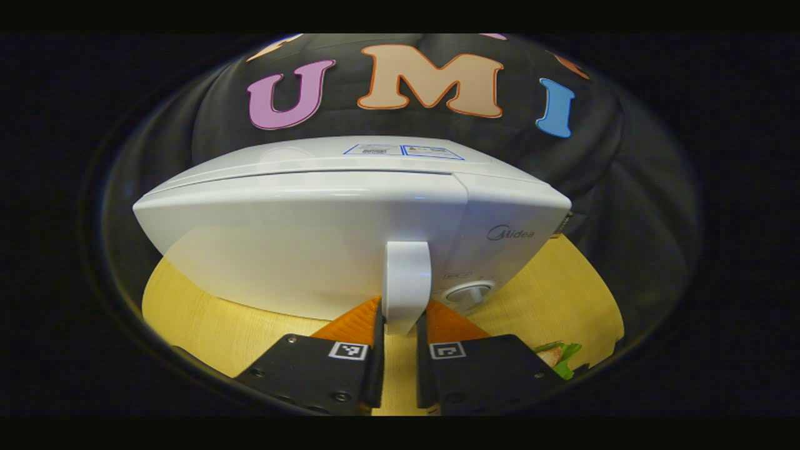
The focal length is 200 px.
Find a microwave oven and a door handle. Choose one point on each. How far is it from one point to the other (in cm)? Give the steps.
Microwave oven: at (325, 244), depth ≈ 11.5 cm
Door handle: at (406, 284), depth ≈ 10.0 cm
Gap in the image plane ≈ 5.4 cm
Depth gap = 11.5 − 10.0 = 1.5 cm
Distance = √(gap in the image plane² + depth gap²) = √(5.4² + 1.5²) = 5.6 cm
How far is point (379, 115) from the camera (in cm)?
43.2
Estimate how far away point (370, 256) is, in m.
0.12
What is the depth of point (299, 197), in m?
0.09
